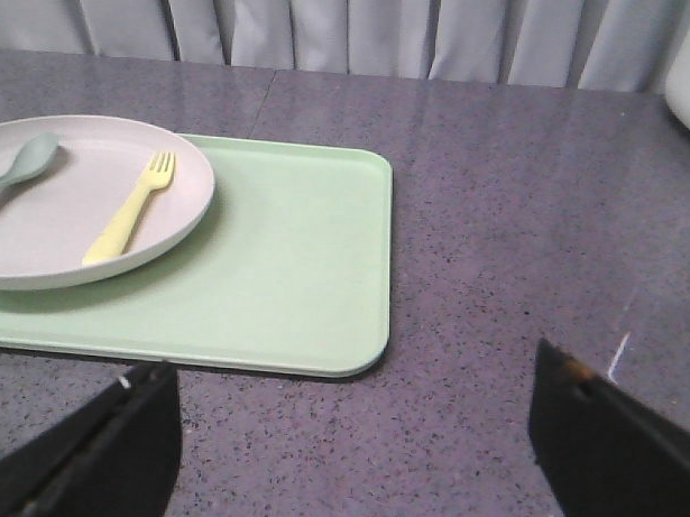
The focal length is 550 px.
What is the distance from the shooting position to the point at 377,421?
1.012 feet

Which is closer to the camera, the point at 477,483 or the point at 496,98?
the point at 477,483

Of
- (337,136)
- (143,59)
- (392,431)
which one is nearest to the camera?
(392,431)

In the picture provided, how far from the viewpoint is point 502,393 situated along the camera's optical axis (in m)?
0.327

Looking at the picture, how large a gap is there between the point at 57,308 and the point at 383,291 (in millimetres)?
212

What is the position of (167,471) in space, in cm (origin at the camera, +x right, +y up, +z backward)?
(-3.5, -4.2, -11.0)

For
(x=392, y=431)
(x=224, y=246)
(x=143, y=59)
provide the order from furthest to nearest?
(x=143, y=59), (x=224, y=246), (x=392, y=431)

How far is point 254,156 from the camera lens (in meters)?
0.519

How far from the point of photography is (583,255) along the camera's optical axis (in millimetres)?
430

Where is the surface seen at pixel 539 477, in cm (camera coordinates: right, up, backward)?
(9.9, -11.2, -28.8)

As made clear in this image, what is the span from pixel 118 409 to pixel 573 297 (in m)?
0.360

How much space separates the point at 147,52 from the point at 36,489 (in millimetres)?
732

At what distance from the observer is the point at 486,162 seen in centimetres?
53.7

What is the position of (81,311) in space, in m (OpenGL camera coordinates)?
(-0.170, -0.034, -0.358)

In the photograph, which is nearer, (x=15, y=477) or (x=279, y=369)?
(x=15, y=477)

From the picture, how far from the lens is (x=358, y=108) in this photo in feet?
2.024

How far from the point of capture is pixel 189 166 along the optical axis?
1.597 feet

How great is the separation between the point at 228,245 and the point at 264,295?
63mm

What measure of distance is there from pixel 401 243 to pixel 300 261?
0.269 ft

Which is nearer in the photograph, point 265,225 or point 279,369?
point 279,369

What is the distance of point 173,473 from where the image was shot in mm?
113

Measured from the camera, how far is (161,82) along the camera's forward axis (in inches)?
25.38

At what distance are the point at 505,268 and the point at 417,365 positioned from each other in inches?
4.73
